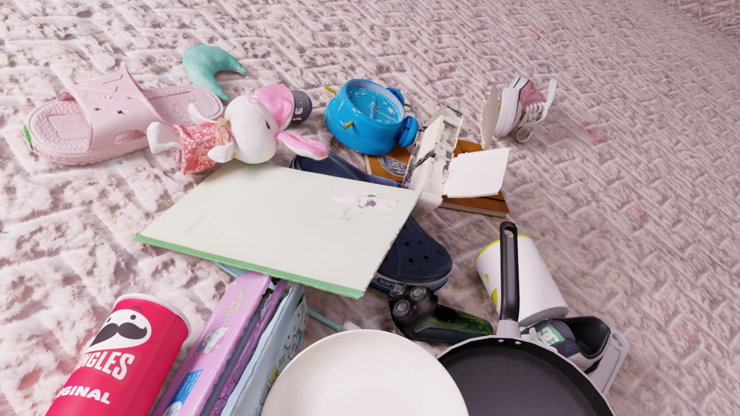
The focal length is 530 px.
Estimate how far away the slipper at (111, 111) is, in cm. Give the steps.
Edges: (30, 147), (207, 89)
True size parallel to the image plane: about 22.2 cm
Size in the image = sqrt((207 - 30)^2 + (147 - 89)^2) = 186 px
Depth = focal length * true size / size in the image = 530 * 22.2 / 186 = 63.3 cm
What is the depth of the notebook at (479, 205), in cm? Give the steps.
Edges: (365, 168), (501, 190)
True size parallel to the image plane: about 21.5 cm
Size in the image = sqrt((501 - 365)^2 + (190 - 168)^2) = 138 px
Depth = focal length * true size / size in the image = 530 * 21.5 / 138 = 82.6 cm
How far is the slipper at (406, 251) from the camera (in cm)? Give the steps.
Edges: (293, 158), (446, 282)
True size parallel to the image plane: about 24.2 cm
Size in the image = sqrt((446 - 293)^2 + (282 - 158)^2) = 197 px
Depth = focal length * true size / size in the image = 530 * 24.2 / 197 = 65.1 cm
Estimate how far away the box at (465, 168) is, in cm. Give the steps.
Edges: (403, 184), (510, 150)
True size parallel to the image plane: about 14.3 cm
Size in the image = sqrt((510 - 403)^2 + (184 - 150)^2) = 112 px
Depth = focal length * true size / size in the image = 530 * 14.3 / 112 = 67.7 cm
